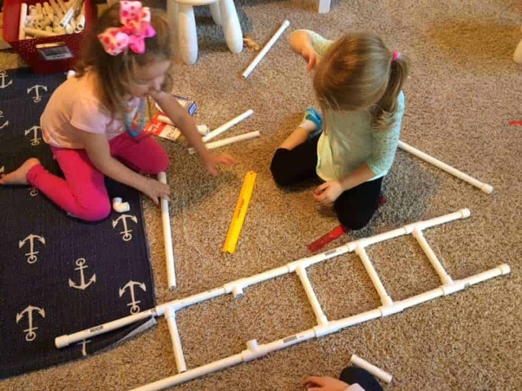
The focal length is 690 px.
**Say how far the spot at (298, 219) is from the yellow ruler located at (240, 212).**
Estimated: 0.6 ft.

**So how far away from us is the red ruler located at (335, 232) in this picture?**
6.7 ft from the camera.

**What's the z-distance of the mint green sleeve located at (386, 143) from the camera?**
Roughly 6.0 ft from the viewpoint.

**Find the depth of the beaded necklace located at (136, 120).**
Its depth is about 6.4 ft.

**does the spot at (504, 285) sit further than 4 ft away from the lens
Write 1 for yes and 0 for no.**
1

